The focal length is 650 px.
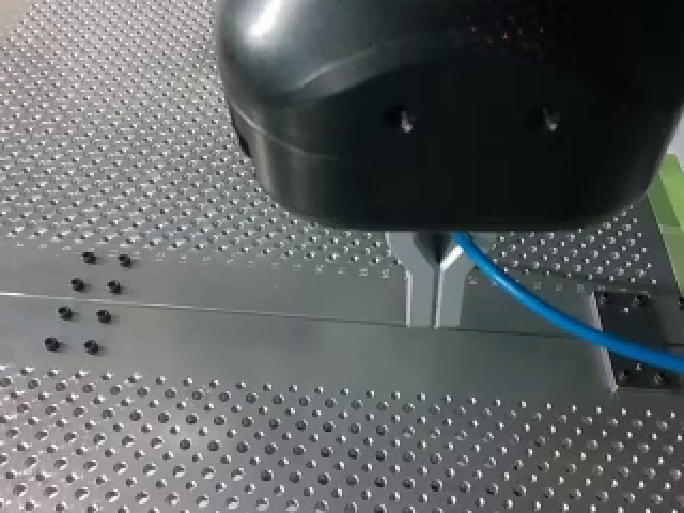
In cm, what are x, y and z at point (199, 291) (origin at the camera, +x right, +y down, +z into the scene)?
(-12.0, 3.0, 56.2)

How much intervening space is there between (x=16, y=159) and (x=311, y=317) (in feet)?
1.130

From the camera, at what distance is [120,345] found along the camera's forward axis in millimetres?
524

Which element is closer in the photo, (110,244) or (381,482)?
(381,482)

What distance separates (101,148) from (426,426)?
0.433m

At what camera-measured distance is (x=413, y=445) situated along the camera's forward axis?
473 millimetres

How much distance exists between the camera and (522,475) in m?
0.460

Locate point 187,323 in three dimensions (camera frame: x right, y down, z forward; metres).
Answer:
(-0.126, 0.055, 0.539)

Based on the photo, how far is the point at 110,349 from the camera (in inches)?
20.48

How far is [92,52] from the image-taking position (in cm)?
79.3

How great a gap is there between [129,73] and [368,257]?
379mm

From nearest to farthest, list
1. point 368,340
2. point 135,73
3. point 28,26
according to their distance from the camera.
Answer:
point 368,340 → point 135,73 → point 28,26

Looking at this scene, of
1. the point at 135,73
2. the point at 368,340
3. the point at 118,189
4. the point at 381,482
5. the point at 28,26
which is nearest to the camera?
the point at 381,482

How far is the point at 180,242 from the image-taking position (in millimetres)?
599

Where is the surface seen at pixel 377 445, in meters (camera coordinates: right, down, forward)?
(0.026, 0.139, 0.472)

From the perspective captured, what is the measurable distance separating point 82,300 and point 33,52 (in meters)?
0.386

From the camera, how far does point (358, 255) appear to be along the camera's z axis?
0.598m

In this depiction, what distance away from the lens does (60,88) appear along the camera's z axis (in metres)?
0.743

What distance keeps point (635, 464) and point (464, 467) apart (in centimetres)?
13.0

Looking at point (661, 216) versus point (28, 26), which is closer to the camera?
point (661, 216)

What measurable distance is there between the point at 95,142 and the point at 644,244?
22.05 inches

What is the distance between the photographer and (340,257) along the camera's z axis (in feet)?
1.951

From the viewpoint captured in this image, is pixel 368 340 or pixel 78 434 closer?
pixel 78 434
